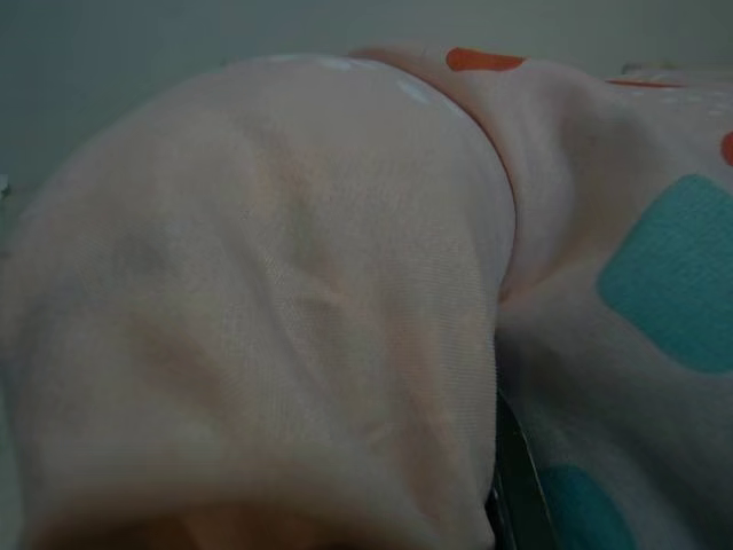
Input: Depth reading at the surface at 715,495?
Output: 6.9cm
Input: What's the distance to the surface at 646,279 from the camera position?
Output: 7.5cm
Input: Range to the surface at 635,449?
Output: 7.3cm
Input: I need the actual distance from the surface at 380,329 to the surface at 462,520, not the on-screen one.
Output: 2.7cm
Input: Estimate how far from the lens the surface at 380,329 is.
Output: 6.3cm
